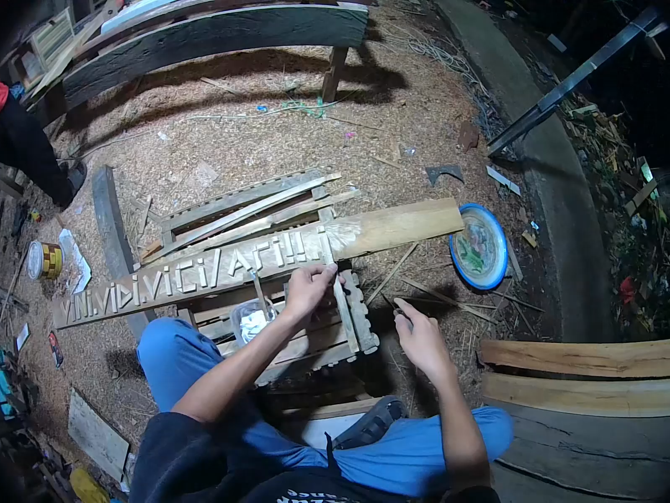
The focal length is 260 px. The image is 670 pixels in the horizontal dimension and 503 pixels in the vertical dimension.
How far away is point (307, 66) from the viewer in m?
1.055

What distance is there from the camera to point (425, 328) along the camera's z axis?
0.379m

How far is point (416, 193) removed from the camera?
1070 mm

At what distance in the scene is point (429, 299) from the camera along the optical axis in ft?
3.218

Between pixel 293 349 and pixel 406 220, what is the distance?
0.360 meters

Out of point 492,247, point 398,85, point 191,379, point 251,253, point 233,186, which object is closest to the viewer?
point 191,379

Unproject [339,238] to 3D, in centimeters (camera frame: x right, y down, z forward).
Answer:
(0.9, -2.5, 51.1)

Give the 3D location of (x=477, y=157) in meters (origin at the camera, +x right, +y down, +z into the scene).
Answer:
(0.776, -0.526, 1.195)

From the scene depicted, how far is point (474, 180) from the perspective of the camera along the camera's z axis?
1.141 metres

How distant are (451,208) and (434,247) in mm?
491

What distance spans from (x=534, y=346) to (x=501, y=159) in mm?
1159

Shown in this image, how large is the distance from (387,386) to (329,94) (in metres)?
1.281

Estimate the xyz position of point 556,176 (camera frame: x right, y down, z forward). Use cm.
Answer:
(156.0, -55.2, 127.1)

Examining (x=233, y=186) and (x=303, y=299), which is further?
(x=233, y=186)

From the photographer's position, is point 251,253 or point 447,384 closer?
point 447,384

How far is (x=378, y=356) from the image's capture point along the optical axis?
0.948 meters

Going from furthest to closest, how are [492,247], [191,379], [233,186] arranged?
[492,247]
[233,186]
[191,379]

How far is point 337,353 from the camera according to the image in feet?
1.649

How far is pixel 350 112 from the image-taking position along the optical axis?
110.3cm

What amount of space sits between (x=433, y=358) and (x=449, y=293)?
728 mm

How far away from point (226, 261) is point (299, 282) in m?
0.164

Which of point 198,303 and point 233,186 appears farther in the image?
point 233,186

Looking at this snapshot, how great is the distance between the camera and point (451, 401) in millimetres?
307
